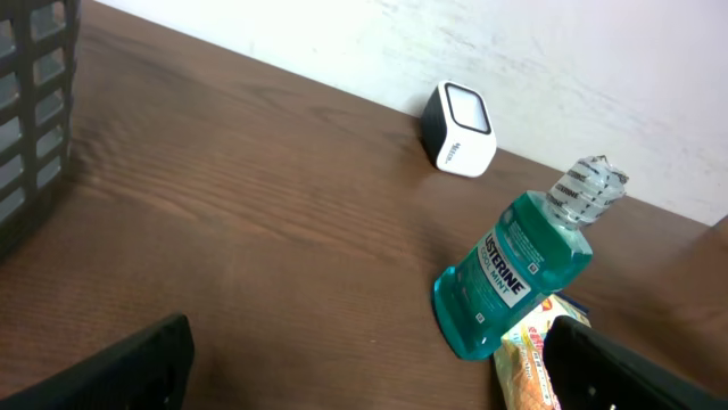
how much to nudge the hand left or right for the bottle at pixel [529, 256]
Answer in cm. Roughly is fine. right by 11
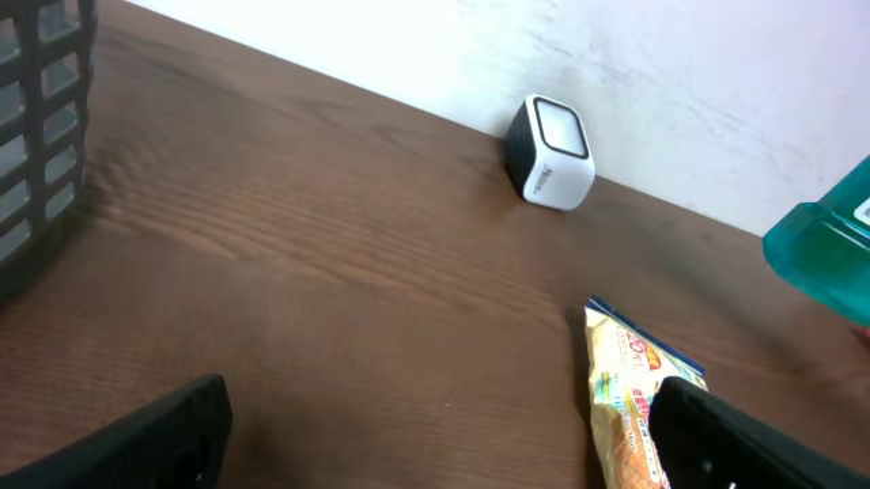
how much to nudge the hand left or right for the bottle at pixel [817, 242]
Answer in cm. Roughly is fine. right by 18
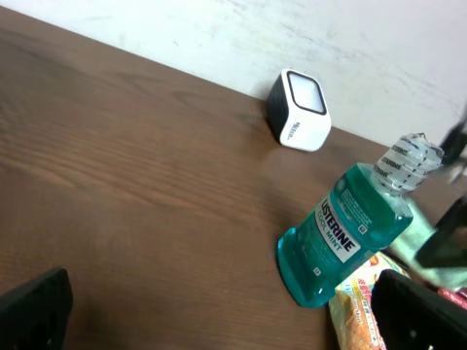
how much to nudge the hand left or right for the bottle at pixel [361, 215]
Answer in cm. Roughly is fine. right by 11
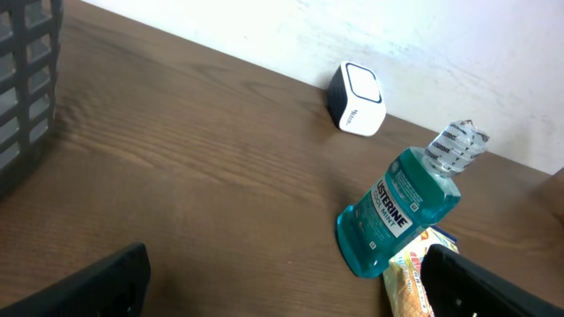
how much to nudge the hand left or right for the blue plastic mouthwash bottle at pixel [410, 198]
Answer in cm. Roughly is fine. right by 11
